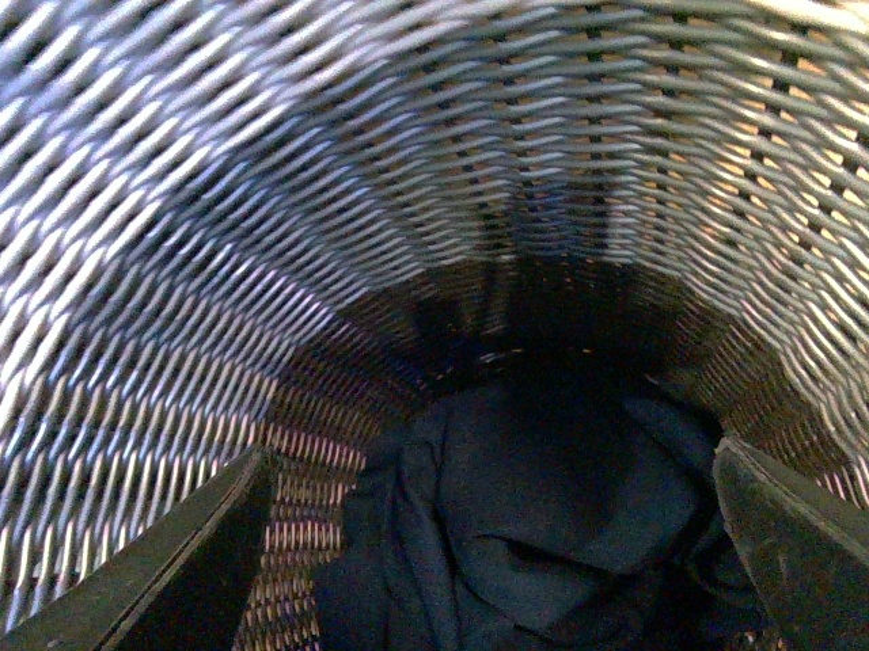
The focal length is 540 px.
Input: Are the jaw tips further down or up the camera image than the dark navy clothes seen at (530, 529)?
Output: In the camera image, the jaw tips appear further up.
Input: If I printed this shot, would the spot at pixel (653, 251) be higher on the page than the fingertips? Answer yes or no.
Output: Yes.
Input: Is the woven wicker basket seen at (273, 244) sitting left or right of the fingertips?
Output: Left.
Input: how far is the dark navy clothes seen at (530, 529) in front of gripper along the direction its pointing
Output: 126 millimeters ahead.
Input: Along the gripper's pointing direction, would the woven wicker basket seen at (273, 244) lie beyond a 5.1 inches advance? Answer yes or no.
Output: yes
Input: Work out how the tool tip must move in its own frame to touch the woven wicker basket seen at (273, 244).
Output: You'd move 91 millimeters to the left, 29 millimeters down and 183 millimeters forward.
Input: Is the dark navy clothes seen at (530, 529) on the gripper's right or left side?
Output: Should be right.
